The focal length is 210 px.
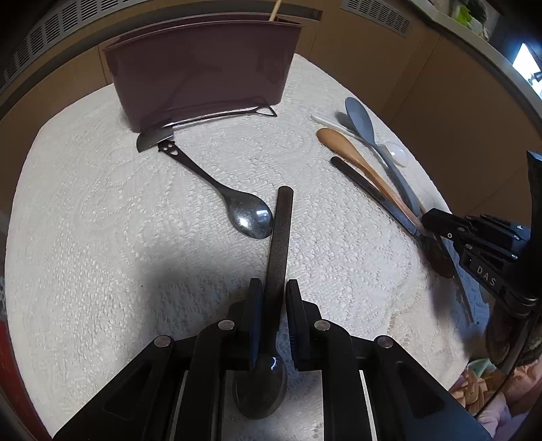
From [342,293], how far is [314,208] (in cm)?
7.5

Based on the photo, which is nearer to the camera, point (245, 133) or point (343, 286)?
point (343, 286)

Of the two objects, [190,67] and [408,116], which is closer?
[190,67]

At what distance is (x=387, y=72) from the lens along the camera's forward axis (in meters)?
0.472

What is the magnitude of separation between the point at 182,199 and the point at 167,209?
15mm

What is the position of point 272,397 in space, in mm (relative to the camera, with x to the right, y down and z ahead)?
(1, 100, 94)

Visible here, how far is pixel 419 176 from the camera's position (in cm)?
22.8

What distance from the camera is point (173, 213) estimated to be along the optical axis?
0.154 meters

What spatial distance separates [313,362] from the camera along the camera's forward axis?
0.218 ft

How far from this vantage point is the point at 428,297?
0.155 m

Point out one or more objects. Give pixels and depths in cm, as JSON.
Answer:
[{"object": "metal utensil", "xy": [155, 137], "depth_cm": 18.5}, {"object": "steel spoon", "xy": [230, 200], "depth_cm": 16.3}, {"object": "dark spoon", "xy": [279, 237], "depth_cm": 15.2}, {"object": "maroon utensil holder", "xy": [203, 68], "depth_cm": 15.5}]

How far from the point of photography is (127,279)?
0.126 metres

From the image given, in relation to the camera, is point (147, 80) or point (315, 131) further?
point (315, 131)

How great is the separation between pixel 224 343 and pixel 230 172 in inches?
5.71

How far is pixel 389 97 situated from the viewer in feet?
1.945

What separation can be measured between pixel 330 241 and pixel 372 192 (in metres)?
0.074

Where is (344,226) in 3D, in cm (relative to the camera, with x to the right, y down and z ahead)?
(6.3, -0.2, 17.2)

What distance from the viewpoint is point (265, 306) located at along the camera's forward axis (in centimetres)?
12.4
